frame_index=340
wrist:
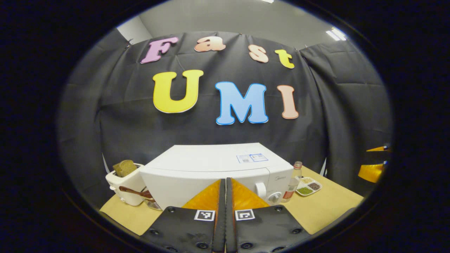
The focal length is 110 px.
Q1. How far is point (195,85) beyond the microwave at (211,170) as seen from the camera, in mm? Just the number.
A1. 413

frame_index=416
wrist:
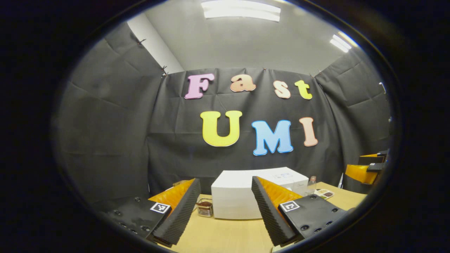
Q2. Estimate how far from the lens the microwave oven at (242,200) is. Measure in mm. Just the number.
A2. 377

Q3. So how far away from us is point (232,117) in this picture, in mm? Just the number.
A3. 967

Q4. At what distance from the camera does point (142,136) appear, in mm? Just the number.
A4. 767

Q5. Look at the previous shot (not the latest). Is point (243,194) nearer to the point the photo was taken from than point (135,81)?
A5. yep

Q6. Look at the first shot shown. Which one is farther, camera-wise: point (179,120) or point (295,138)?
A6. point (295,138)

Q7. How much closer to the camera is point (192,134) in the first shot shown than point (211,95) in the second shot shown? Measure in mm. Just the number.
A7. 387

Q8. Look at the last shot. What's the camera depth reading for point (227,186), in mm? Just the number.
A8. 401

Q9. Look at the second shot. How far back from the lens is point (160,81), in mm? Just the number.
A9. 1047

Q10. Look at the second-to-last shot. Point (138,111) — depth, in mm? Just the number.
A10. 580

